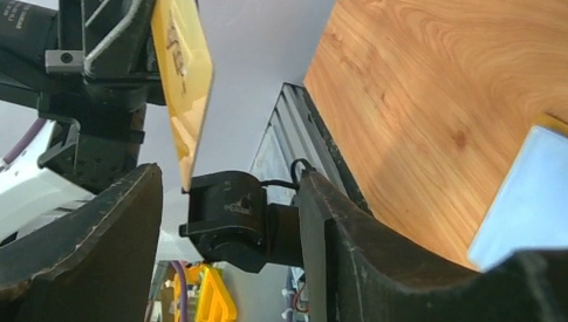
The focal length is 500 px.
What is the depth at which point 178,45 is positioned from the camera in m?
0.150

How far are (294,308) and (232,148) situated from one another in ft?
1.061

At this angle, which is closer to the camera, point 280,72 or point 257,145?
point 280,72

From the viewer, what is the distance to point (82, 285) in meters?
0.081

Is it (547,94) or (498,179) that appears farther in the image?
(498,179)

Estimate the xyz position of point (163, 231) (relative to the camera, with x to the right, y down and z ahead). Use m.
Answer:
(-0.115, 0.066, 0.479)

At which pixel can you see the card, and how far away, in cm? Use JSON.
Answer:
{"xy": [182, 60], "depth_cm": 14.7}

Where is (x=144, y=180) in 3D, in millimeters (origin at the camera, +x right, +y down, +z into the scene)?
(-36, 5, 129)

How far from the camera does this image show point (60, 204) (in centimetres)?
42.6

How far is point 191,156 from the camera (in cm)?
14.7

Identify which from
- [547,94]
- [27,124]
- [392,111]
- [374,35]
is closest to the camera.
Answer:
[547,94]

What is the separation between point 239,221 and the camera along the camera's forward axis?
1.551 ft

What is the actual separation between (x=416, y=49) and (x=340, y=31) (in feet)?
0.607

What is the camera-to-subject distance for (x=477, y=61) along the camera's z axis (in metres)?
0.380

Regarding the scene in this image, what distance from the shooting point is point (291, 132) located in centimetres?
71.9

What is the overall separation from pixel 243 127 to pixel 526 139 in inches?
21.67

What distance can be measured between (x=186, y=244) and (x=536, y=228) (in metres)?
0.302

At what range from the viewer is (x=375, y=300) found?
0.214 ft
